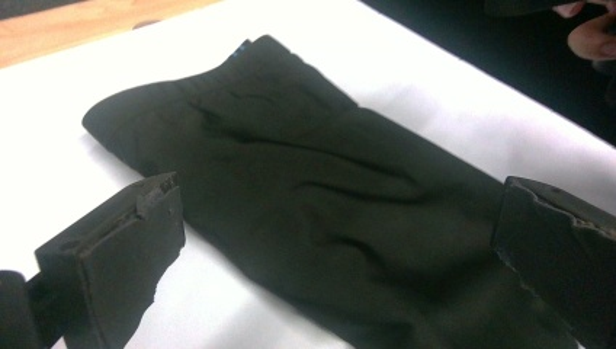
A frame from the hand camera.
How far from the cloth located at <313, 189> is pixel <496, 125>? 22.9 cm
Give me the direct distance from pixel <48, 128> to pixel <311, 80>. 20.3 cm
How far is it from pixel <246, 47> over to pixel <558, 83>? 39.6 cm
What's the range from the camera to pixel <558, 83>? 40.2 cm
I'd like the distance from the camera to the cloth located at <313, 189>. 22.5 cm
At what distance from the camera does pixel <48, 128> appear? 21.4 cm
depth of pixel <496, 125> 32.9 cm
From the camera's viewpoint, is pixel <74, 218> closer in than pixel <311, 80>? Yes
